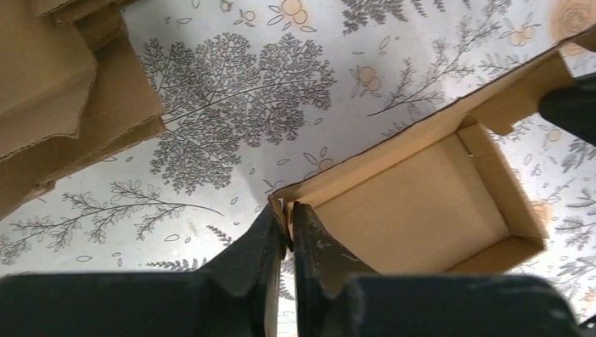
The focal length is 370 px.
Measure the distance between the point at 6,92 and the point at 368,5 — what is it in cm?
19.0

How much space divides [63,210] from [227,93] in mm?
115

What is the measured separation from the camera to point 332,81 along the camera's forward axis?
0.22 metres

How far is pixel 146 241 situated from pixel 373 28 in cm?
18.7

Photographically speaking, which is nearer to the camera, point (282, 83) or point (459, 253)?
point (282, 83)

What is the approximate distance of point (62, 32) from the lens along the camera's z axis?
0.528ft

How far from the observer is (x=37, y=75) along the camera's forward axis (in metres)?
0.16

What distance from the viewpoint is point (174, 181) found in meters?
0.21

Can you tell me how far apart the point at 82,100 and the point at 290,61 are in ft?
0.38

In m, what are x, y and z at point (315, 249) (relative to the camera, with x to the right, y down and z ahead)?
(0.004, 0.021, 0.094)

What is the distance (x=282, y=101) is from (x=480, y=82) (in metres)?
0.13

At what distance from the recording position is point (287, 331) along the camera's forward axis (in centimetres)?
25.2

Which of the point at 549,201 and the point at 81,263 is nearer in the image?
the point at 81,263

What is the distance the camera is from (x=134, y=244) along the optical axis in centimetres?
21.8

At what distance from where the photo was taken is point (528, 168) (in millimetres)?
261

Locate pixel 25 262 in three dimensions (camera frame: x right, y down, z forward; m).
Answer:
(-0.157, 0.054, 0.208)

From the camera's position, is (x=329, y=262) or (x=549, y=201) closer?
(x=329, y=262)

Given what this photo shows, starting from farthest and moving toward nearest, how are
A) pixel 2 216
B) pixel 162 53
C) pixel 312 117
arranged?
pixel 312 117 → pixel 162 53 → pixel 2 216

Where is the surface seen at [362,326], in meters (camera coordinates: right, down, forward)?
(0.006, 0.013, 0.031)

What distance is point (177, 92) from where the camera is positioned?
204 millimetres

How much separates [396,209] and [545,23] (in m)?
0.16

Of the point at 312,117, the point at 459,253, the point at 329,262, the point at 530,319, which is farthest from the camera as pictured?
the point at 459,253

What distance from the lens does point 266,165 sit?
0.22m
